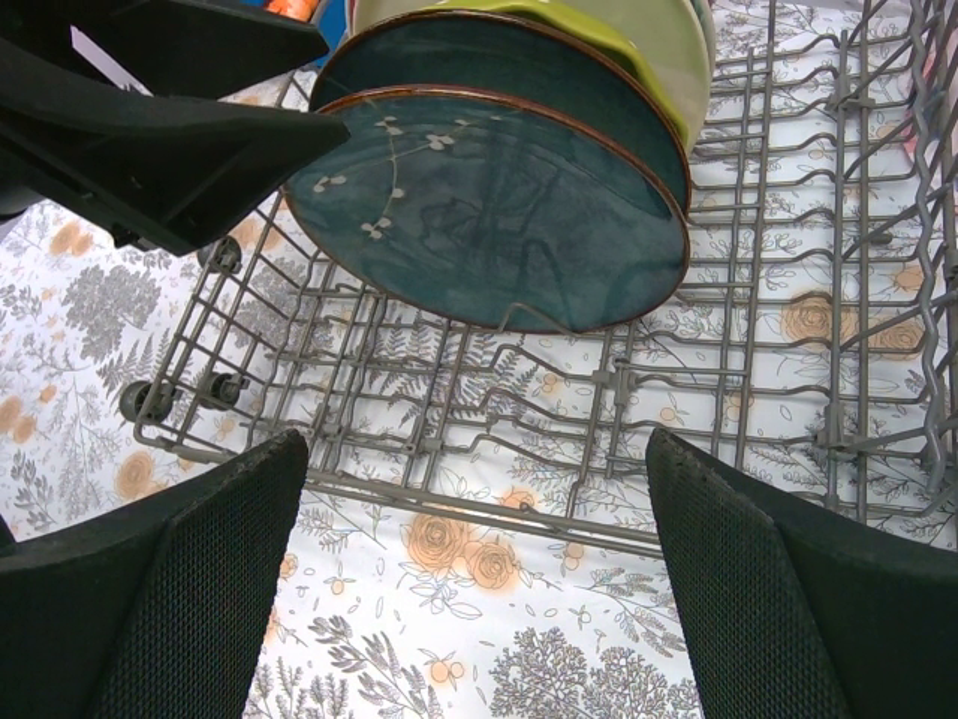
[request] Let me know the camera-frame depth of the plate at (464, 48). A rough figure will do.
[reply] 0.25 meters
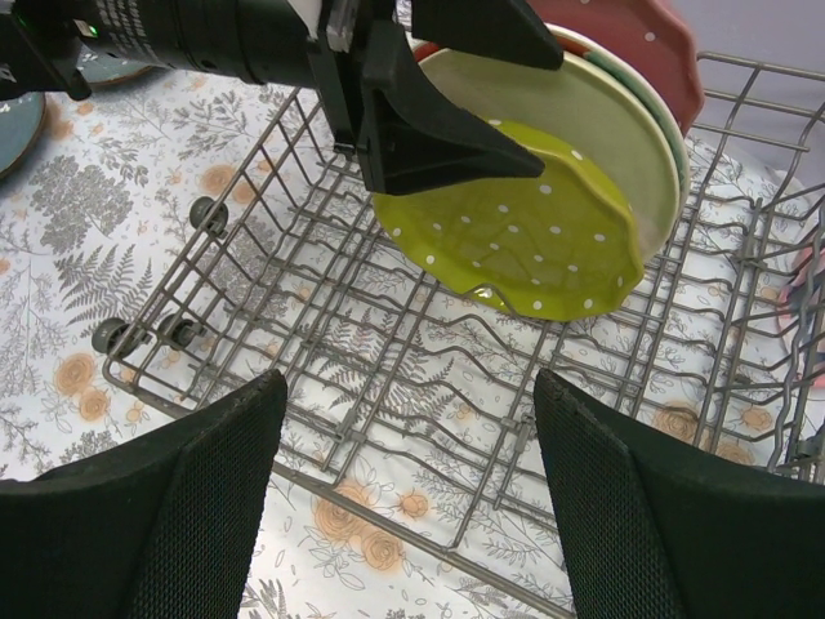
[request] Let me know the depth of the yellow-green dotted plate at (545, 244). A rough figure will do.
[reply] 0.35 meters
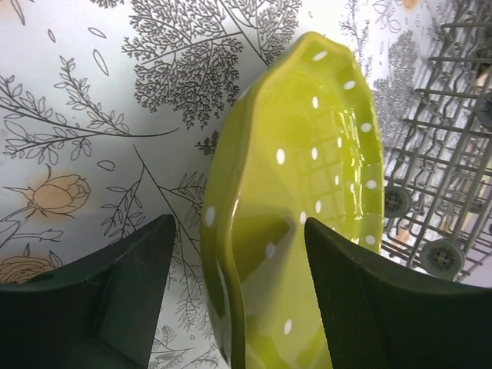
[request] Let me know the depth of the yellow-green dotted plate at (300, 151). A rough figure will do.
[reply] 0.16 meters
